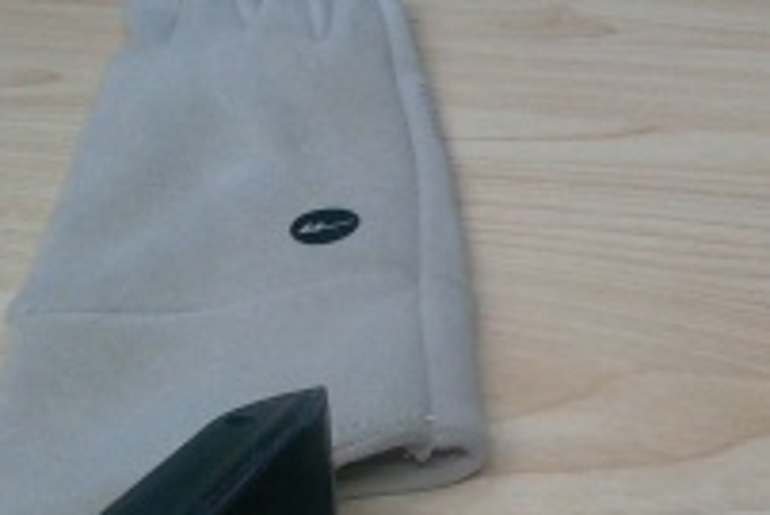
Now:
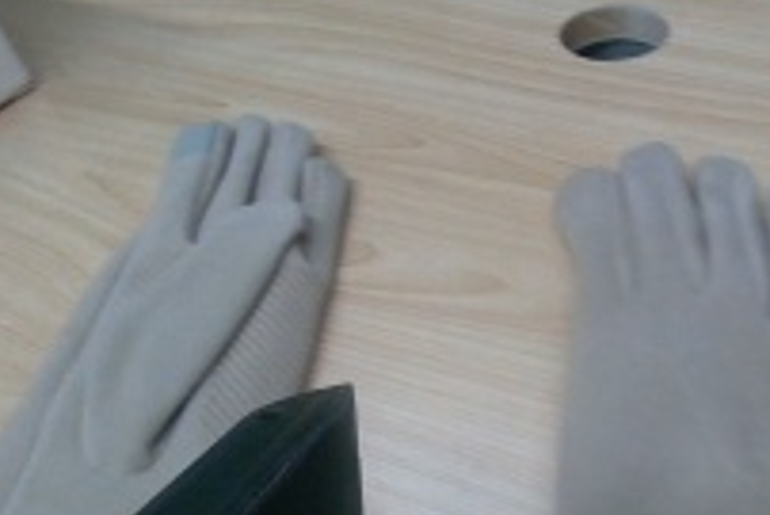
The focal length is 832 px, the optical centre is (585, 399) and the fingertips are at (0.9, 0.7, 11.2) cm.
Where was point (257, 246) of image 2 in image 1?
out of view
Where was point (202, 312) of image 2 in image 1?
out of view
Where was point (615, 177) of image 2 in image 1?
out of view
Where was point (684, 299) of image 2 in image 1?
[229, 32]
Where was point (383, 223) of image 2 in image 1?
out of view
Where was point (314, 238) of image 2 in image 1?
out of view
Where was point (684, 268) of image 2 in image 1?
[235, 13]
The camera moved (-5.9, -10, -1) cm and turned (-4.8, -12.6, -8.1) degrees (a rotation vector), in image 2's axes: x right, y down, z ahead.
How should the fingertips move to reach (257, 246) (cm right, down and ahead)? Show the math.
In image 1: out of view, so can't triangulate
Depth by eye ≈ 27.8 cm
Right of the camera = (x - centre x) * depth / focal length = (257 - 585) * 27.8 / 832 = -11.0 cm
Down from the camera = (y - centre y) * depth / focal length = (246 - 399) * 27.8 / 832 = -5.1 cm
From the fingertips = (right, down, depth) - fingertips = (-11.0, -5.1, 27.8) - (0.9, 0.7, 11.2) = (-11.9, -5.8, 16.6) cm
If I closed now, would that point be between the fingertips? no
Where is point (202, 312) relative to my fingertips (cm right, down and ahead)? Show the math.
In image 1: out of view, so can't triangulate
Depth by eye ≈ 27.3 cm
Right of the camera = (x - centre x) * depth / focal length = (202 - 585) * 27.3 / 832 = -12.6 cm
Down from the camera = (y - centre y) * depth / focal length = (312 - 399) * 27.3 / 832 = -2.9 cm
From the fingertips = (right, down, depth) - fingertips = (-12.6, -2.9, 27.3) - (0.9, 0.7, 11.2) = (-13.5, -3.6, 16.1) cm
If I closed now, would that point be between the fingertips? no
